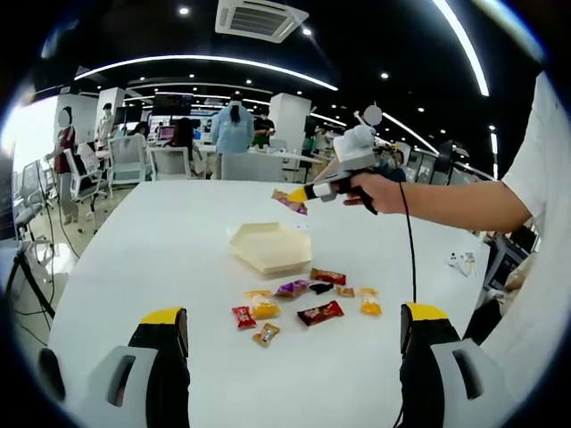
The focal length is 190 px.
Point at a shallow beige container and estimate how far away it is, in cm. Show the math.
Pixel: (272, 247)
Edges: (233, 249), (310, 246)
Size in the image = sqrt((310 - 233)^2 + (249 - 246)^2) = 77 px
Physical size ≈ 19.5 cm
Distance = focal length * physical size / size in the image = 190 * 19.5 / 77 = 48.1 cm
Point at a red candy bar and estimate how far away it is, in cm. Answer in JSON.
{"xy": [314, 316], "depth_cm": 30.0}
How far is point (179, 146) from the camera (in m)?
1.40
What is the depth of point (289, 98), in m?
4.88
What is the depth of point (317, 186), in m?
0.33
